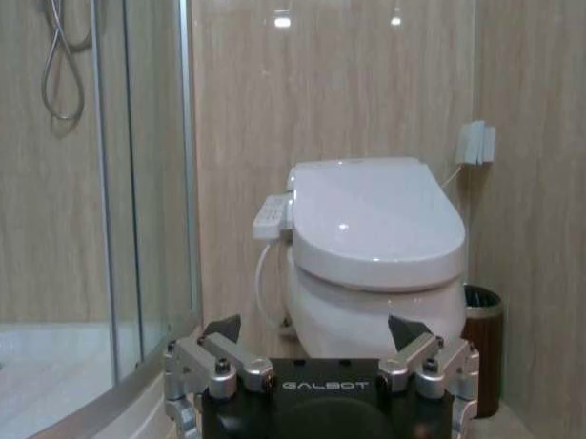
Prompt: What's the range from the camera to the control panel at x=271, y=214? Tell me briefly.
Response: 0.83 m, roughly.

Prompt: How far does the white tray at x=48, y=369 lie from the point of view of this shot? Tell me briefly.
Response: Somewhere near 1.08 m.

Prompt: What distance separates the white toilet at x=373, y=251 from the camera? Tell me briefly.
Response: That's 0.55 m.

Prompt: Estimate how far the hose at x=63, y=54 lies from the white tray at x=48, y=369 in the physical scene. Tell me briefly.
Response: 0.89 m

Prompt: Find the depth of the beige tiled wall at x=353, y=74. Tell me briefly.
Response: I'd estimate 1.22 m.

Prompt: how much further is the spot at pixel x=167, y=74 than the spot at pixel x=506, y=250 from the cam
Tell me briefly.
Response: About 0.22 m further away.

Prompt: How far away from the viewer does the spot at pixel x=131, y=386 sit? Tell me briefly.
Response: Roughly 0.83 m.

